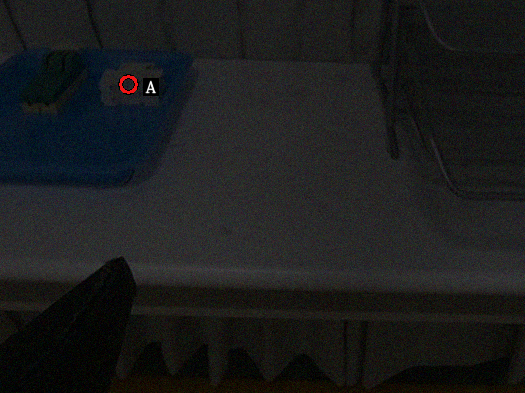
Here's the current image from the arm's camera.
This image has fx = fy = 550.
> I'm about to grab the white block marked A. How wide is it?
0.079 m.
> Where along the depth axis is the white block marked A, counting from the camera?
0.697 m.
